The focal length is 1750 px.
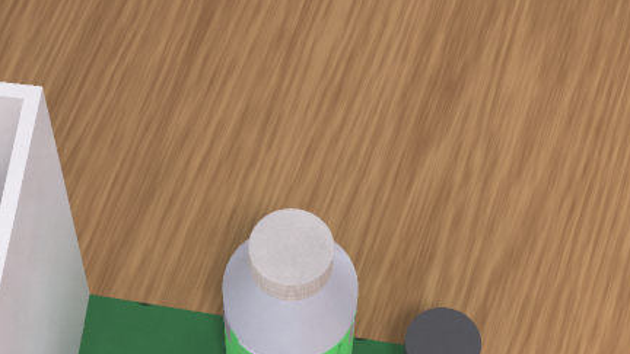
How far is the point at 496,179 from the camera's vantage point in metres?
0.76

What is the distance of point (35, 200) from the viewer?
58.5cm

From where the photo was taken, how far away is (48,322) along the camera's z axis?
2.086 feet

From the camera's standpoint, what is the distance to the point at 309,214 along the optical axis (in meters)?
0.62

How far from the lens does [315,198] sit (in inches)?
29.51

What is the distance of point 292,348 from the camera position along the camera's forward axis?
24.90 inches

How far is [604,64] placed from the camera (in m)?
0.78

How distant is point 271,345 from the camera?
0.63 metres
